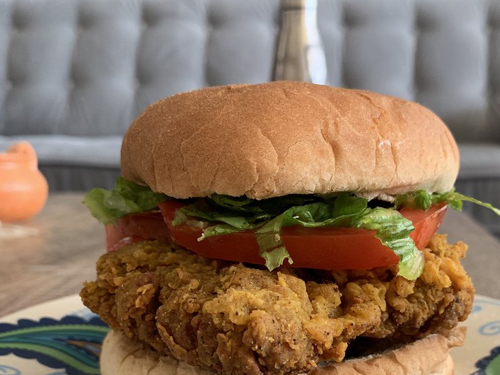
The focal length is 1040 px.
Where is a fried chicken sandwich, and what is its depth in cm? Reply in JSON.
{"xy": [283, 266], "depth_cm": 32.6}
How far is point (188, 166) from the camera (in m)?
0.324
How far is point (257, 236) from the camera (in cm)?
32.0
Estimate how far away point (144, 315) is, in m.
0.327
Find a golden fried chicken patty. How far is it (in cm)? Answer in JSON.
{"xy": [272, 309], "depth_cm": 30.2}
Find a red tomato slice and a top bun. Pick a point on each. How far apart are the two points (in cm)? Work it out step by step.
Red tomato slice: at (307, 243), depth ≈ 32.0 cm
Top bun: at (287, 142), depth ≈ 31.5 cm
Offset in the image plane ≈ 3.1 cm
Depth offset = 32.0 - 31.5 = 0.5 cm
Total distance = √(offset in the image plane² + depth offset²) = √(3.1² + 0.5²) = 3.1 cm
